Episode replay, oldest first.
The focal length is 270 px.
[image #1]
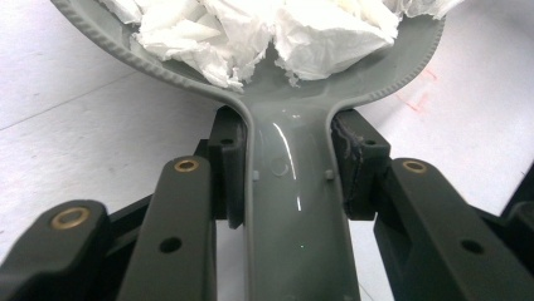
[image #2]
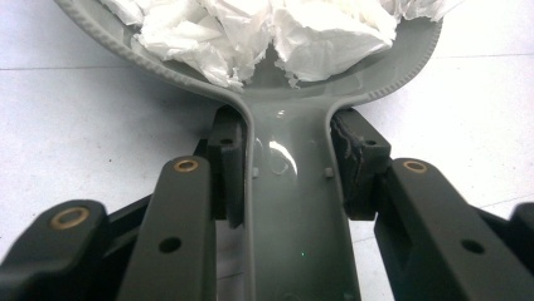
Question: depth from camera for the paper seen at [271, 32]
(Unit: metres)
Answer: 0.094 m

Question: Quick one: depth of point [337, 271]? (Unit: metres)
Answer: 0.070 m

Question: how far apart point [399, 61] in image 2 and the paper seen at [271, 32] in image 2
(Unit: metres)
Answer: 0.052 m

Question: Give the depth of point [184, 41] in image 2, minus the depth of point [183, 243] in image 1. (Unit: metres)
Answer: 0.043 m

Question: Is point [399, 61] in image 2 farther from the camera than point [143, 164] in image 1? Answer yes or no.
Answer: no

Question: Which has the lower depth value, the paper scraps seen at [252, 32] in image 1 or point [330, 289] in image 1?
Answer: point [330, 289] in image 1

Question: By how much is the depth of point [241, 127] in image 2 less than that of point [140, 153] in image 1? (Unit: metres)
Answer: 0.048 m

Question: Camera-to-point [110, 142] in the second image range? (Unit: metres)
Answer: 0.103 m

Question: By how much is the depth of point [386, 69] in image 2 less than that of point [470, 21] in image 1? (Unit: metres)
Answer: 0.142 m

